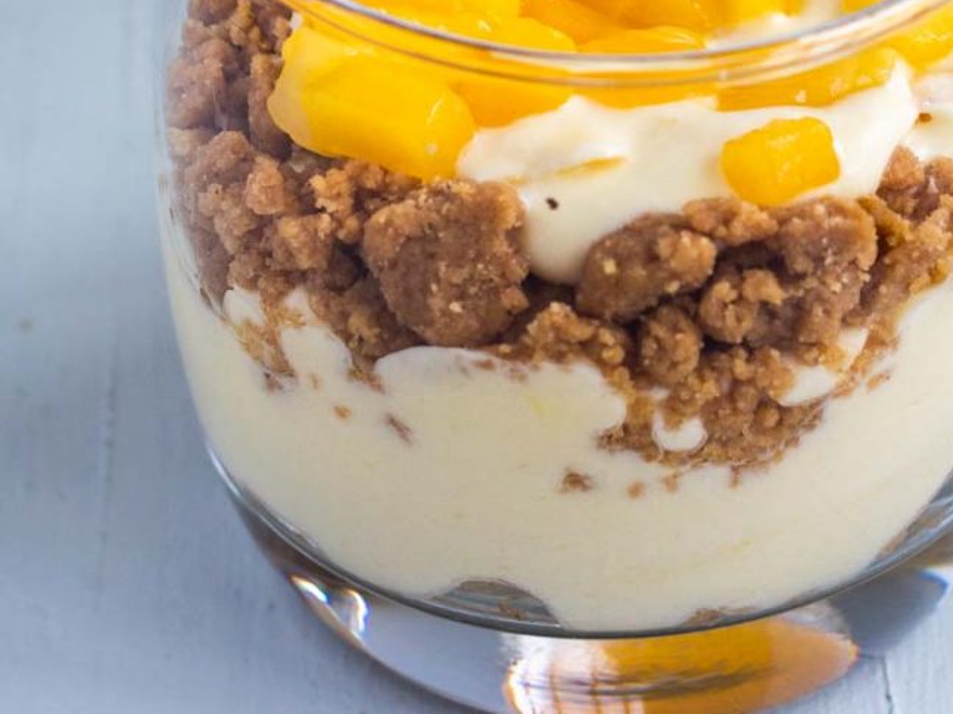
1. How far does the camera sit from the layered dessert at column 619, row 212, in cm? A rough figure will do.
Its depth is about 33 cm.
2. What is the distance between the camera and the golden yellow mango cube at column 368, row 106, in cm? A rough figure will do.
Close to 33 cm.
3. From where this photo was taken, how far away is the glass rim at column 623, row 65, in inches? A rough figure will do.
13 in from the camera.
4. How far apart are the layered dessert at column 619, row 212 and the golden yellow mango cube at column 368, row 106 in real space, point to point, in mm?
The distance is about 23 mm.
